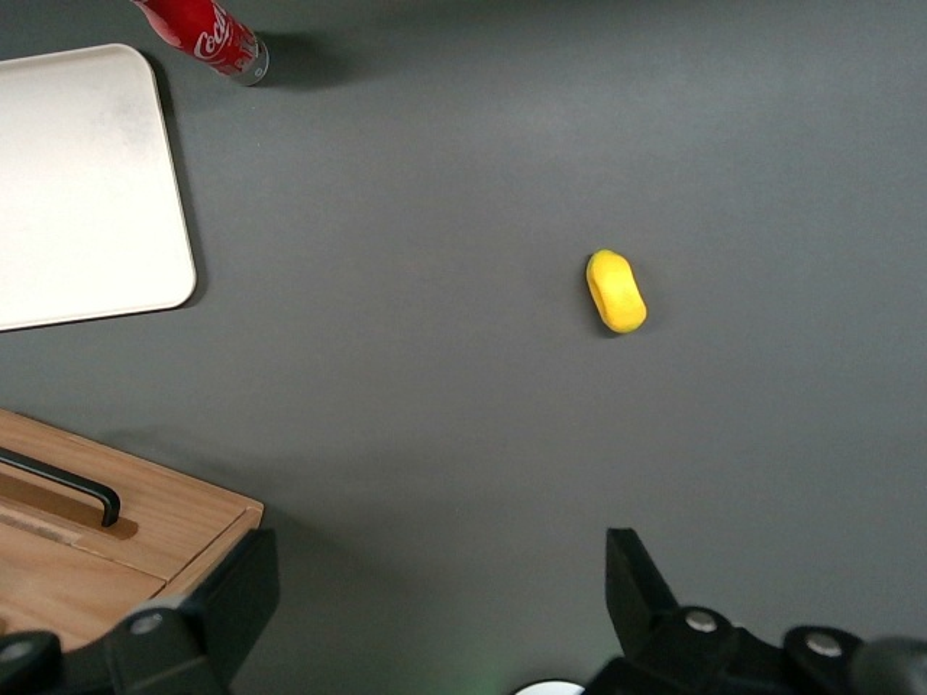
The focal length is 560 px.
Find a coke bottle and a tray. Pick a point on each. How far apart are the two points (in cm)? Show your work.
Coke bottle: pixel (203, 36), depth ≈ 45.2 cm
Tray: pixel (80, 181), depth ≈ 58.4 cm
Offset in the image plane ≈ 20.9 cm
Depth offset = 58.4 - 45.2 = 13.2 cm
Total distance = √(offset in the image plane² + depth offset²) = √(20.9² + 13.2²) = 24.7 cm
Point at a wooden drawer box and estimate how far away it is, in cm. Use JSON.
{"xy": [102, 536], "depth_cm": 48.3}
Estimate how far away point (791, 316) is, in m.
0.575
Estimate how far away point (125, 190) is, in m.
0.584
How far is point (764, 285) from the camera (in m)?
0.571
